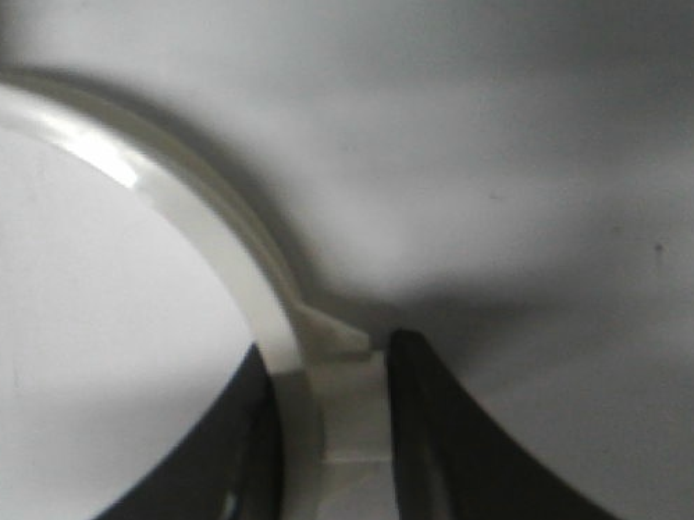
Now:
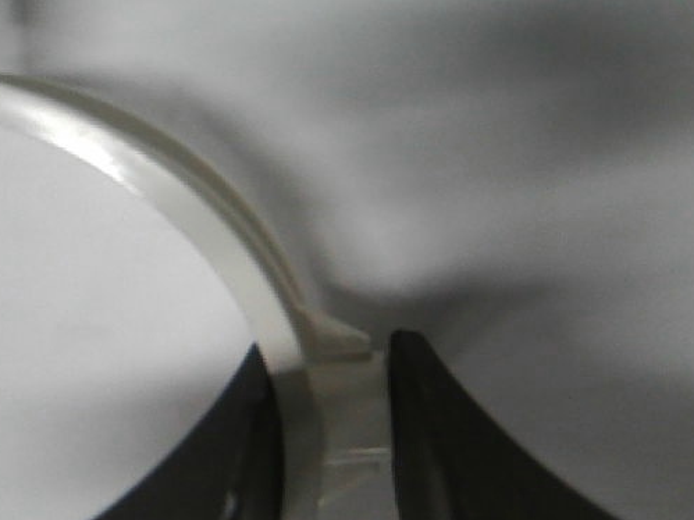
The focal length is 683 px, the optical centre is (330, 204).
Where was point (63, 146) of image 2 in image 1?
moved
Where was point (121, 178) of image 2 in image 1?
moved
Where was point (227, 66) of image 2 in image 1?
out of view
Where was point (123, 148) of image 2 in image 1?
moved
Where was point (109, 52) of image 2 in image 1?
out of view
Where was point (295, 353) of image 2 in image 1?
moved
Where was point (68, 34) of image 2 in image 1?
out of view
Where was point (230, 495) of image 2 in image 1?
on the gripper
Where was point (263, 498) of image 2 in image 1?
on the gripper
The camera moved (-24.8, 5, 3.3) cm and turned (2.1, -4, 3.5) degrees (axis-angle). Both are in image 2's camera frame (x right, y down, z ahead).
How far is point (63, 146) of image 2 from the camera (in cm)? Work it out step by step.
Same point in image 1: it moved, so can't triangulate
Depth ~ 10.4 cm
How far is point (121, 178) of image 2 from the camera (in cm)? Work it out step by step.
Same point in image 1: it moved, so can't triangulate
Depth ~ 10.4 cm
